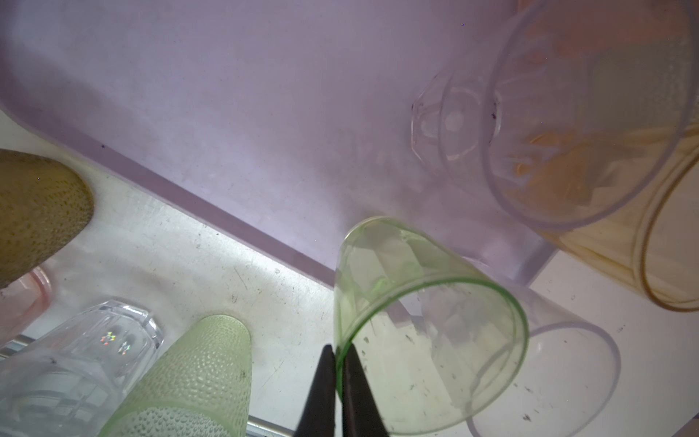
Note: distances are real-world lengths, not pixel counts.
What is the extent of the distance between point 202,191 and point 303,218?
0.070m

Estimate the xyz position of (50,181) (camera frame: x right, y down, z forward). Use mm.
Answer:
(-157, -19, 134)

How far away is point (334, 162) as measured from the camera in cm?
16.8

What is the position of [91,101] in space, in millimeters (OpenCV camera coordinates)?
(-143, -65, 144)

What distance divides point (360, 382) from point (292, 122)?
0.454ft

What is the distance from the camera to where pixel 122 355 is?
0.163 metres

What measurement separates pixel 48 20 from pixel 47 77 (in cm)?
2.8

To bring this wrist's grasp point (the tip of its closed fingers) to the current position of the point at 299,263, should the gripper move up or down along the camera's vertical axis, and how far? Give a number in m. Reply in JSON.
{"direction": "up", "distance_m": 0.019}

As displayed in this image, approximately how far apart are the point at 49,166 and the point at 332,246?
0.175 m

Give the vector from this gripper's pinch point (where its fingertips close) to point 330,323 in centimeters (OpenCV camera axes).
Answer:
(-0.3, 3.5, 11.8)

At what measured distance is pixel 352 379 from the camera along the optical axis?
2.89 inches

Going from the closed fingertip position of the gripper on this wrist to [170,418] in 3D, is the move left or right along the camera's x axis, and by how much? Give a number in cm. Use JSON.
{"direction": "left", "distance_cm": 8.0}

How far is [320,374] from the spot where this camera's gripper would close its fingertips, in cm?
1.9

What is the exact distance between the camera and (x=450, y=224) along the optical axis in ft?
0.629

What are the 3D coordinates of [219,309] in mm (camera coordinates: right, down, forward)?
(-93, 69, 198)

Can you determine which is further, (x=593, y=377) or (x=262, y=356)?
(x=262, y=356)

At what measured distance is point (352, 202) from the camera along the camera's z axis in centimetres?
17.8

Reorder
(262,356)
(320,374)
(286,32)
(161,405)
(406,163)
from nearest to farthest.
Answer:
(320,374) → (161,405) → (286,32) → (406,163) → (262,356)

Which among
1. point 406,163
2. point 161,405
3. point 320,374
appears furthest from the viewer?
point 406,163

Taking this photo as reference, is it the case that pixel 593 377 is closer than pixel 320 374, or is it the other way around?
pixel 320 374

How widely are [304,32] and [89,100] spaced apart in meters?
0.131

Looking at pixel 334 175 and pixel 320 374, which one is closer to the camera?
pixel 320 374

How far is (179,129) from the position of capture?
0.153m

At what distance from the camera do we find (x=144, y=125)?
0.150 meters

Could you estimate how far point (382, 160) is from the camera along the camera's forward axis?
0.171 meters

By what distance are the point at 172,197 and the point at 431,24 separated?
19.1cm

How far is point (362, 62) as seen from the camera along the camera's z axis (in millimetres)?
152
